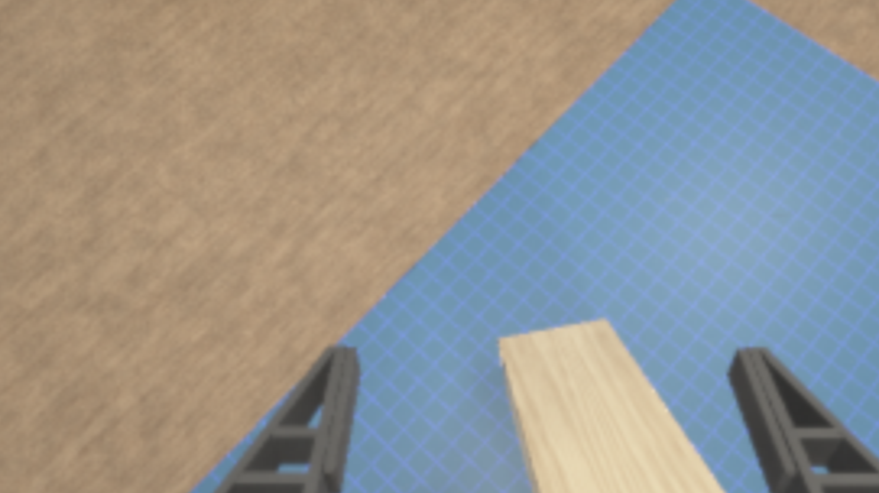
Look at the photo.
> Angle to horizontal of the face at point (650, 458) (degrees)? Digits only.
51
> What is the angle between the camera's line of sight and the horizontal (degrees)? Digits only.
69
